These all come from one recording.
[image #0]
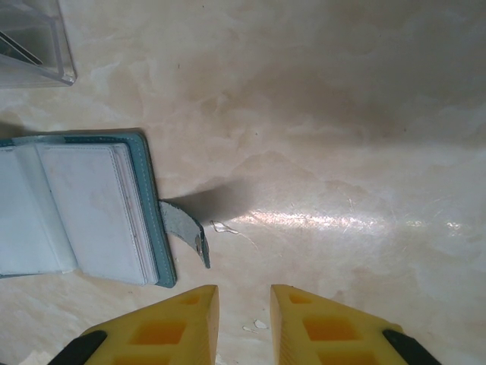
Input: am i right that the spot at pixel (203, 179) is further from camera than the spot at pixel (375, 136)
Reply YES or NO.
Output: YES
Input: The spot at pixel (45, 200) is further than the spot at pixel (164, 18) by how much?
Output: 5.9 cm more distance.
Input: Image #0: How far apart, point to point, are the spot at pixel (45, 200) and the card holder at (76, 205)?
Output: 2.3 cm or so.
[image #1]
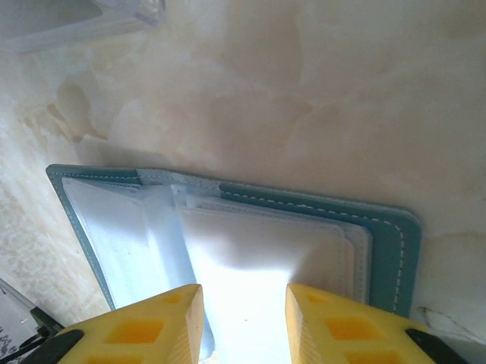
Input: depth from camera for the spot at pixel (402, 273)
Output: 7.7 cm.
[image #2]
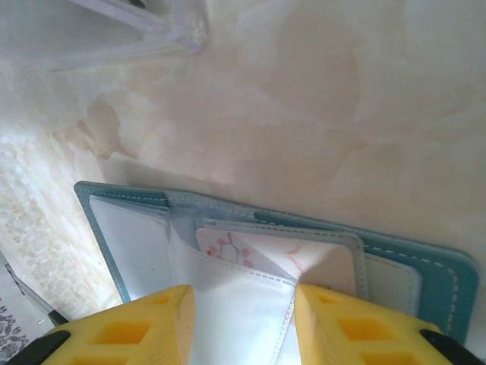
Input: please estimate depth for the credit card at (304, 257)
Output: Depth: 8.7 cm.
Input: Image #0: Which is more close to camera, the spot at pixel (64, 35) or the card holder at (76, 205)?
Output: It looks like the spot at pixel (64, 35) is nearer.
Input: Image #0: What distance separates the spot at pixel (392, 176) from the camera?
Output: The depth is 12.9 cm.
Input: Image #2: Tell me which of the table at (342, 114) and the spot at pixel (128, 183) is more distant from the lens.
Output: Probably the spot at pixel (128, 183).
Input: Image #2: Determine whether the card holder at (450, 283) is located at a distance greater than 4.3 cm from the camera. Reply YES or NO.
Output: YES
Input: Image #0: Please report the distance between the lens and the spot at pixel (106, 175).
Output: Around 17.3 cm.
